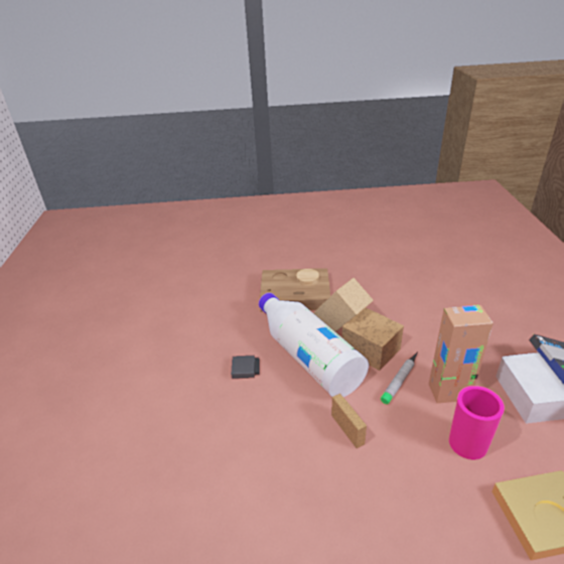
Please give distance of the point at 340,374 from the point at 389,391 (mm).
72
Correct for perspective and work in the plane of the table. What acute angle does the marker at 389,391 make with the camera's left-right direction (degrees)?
54
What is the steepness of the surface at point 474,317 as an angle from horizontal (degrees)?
0
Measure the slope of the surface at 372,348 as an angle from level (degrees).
89
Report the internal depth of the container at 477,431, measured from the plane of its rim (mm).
66
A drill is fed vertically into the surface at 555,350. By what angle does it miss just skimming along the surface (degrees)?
67
